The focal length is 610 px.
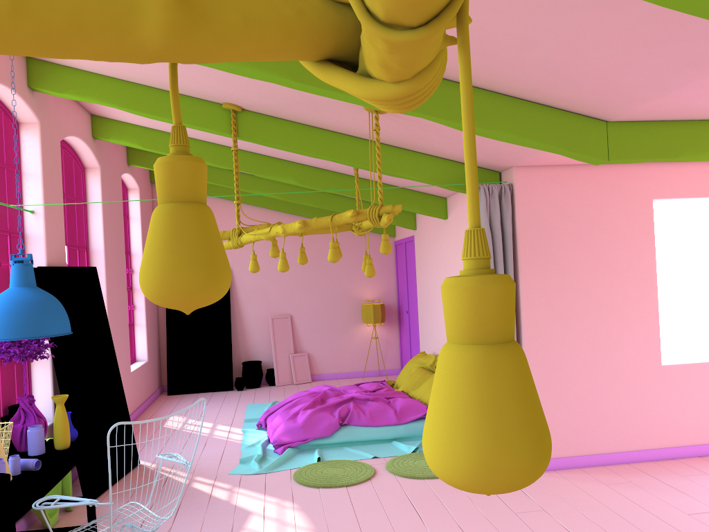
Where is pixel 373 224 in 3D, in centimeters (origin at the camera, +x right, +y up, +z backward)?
(16, 40, -502)

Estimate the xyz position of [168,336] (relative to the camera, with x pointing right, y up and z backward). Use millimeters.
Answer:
(-3344, -1136, -11043)

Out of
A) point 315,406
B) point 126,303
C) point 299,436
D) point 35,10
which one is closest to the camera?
point 35,10

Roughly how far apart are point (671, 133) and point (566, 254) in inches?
73.3

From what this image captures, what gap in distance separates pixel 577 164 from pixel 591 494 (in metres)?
3.03

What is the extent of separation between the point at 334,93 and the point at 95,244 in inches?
203

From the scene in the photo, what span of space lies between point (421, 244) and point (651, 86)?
6.28 meters

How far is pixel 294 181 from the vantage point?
26.1ft

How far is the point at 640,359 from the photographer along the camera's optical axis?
603cm

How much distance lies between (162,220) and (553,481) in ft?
18.6

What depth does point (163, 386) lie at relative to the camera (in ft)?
36.9

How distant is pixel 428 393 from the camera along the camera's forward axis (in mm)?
7624

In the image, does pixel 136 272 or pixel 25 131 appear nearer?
pixel 25 131

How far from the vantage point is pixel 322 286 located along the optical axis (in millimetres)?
11677

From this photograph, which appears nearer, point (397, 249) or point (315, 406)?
point (315, 406)

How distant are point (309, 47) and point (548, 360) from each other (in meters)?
5.66

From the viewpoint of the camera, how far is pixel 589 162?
431cm

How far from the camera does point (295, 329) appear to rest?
11601 millimetres

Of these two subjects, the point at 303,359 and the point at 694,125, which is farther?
the point at 303,359

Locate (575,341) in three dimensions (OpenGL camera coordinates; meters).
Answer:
(2.14, -0.67, -5.95)

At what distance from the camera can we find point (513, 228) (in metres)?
5.98

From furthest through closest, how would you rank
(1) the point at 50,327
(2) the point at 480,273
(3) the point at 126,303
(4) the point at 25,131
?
(3) the point at 126,303 → (4) the point at 25,131 → (1) the point at 50,327 → (2) the point at 480,273

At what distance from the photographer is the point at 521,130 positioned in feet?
13.5
